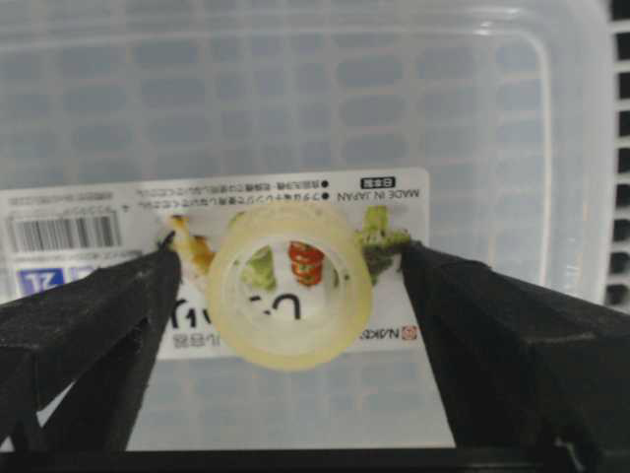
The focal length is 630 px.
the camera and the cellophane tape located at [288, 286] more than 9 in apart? No.
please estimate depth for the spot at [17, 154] 0.165 m.
